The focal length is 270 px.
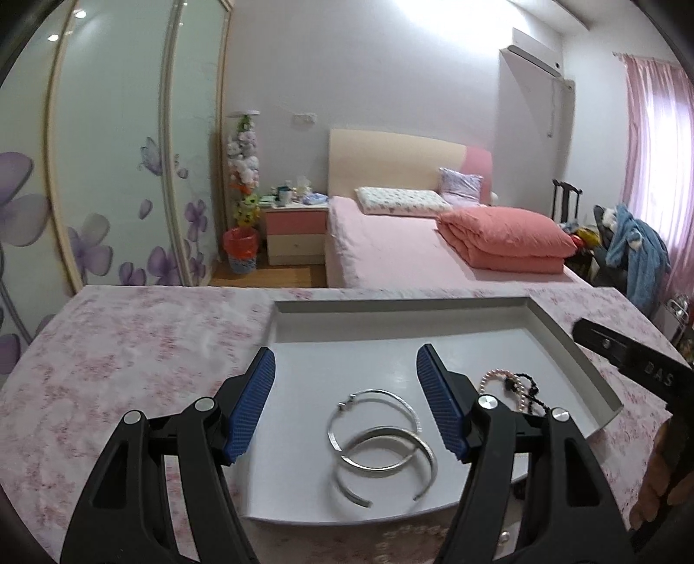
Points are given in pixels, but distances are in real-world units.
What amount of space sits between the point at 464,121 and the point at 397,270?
1.801 m

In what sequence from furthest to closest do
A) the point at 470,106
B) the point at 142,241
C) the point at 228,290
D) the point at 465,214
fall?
the point at 470,106, the point at 465,214, the point at 142,241, the point at 228,290

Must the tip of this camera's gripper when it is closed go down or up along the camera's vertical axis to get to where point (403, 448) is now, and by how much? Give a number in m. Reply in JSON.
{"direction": "down", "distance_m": 0.087}

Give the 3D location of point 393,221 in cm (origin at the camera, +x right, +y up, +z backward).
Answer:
(29.9, 38.3, -163.7)

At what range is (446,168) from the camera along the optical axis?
1.984 metres

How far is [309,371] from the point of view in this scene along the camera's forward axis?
0.758 feet

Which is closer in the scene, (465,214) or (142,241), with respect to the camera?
(142,241)

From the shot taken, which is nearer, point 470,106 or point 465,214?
point 465,214

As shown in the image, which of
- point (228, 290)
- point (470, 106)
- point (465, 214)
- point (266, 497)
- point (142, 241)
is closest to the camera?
point (266, 497)

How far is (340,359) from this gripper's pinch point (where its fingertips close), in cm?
12.2

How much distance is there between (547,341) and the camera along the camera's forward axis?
256 millimetres

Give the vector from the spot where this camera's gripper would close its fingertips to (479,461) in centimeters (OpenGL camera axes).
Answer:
(3.2, -0.7, 8.4)

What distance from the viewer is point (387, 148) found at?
1.930 m

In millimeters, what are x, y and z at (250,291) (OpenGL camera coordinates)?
(-127, -12, -344)

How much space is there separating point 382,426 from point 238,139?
2.027 metres

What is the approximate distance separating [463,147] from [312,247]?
1572mm

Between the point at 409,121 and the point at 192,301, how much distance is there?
2.199m

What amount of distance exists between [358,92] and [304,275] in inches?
59.54

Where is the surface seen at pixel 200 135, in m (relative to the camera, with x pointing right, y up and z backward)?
(-0.976, 0.982, -1.405)

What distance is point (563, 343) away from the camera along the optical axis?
0.232m

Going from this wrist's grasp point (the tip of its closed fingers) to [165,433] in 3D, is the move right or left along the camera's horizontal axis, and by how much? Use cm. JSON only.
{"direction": "left", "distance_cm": 5.5}

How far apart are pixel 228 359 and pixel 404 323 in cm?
18.6

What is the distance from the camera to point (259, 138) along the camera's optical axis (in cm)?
182.3

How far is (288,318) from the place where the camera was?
27.0 centimetres

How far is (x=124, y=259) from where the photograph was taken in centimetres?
82.7

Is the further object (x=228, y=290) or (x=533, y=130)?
(x=533, y=130)

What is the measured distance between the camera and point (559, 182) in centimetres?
178.4
